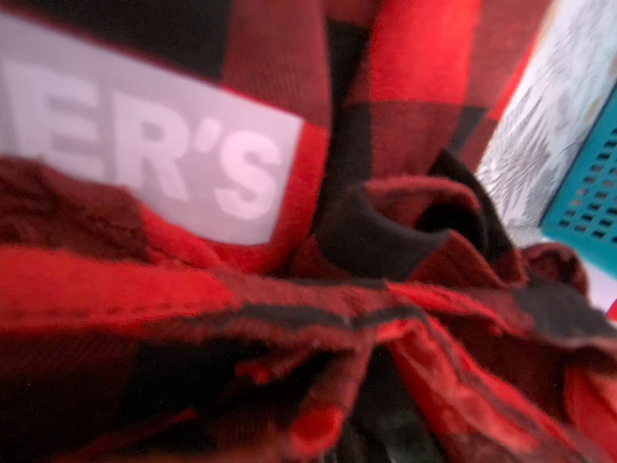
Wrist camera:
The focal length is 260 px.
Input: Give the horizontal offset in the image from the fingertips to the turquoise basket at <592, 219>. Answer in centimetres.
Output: 27.8cm to the right.
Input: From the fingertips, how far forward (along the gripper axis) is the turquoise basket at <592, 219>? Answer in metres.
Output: Around 0.163m.
